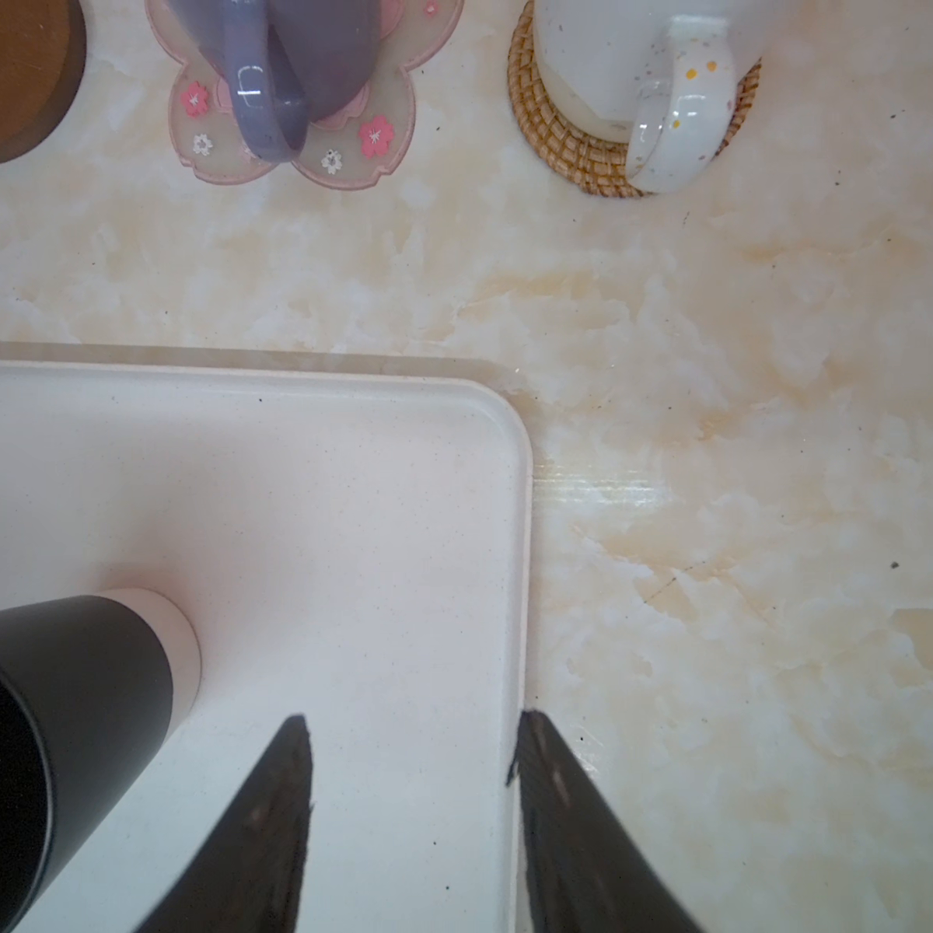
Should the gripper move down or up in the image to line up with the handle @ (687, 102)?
up

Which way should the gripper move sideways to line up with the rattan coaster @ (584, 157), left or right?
right

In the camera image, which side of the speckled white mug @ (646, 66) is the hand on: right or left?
left

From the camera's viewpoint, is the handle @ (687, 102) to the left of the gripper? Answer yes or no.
no

